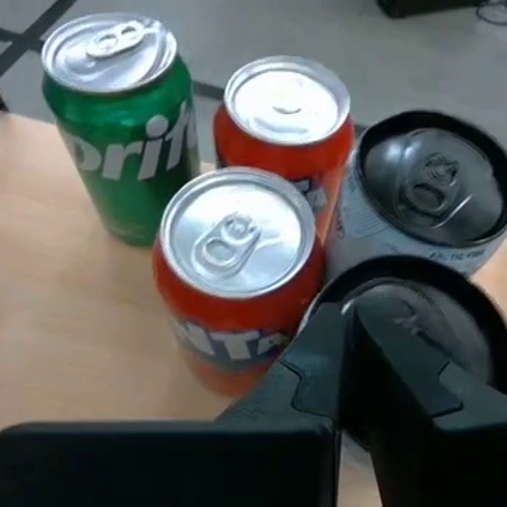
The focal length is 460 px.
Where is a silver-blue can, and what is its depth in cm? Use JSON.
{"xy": [431, 183], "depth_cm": 14.0}
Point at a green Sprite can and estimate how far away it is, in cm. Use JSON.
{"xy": [119, 120], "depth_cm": 19.8}
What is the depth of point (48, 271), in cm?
27.4
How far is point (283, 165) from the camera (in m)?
0.19
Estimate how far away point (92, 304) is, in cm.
26.7
